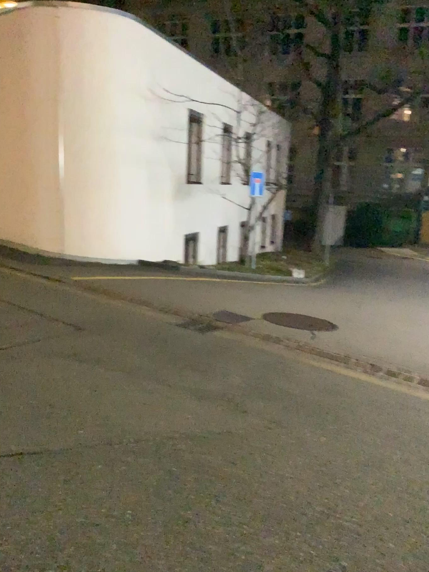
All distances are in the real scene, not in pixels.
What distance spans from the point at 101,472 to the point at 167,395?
117 centimetres

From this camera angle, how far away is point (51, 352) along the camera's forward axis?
4.57 metres

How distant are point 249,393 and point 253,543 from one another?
177cm

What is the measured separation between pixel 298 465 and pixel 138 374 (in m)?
1.73

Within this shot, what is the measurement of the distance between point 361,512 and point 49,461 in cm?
175

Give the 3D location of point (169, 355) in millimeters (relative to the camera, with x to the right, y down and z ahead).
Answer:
(-436, 673, 4816)

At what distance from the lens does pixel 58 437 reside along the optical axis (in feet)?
10.2

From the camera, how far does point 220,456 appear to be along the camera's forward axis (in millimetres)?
3084

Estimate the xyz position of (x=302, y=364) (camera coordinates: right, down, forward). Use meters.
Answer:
(0.86, 0.77, 4.86)

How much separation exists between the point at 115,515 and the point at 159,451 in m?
0.64

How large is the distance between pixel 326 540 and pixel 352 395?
1915mm

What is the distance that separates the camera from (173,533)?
237 centimetres

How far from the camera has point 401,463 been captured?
319 centimetres

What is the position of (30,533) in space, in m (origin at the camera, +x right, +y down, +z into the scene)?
(-0.84, 1.14, 2.29)

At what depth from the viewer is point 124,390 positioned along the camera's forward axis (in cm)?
392

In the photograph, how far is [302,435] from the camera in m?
3.44

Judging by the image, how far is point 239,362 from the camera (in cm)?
480

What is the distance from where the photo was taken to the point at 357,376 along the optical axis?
15.3 ft
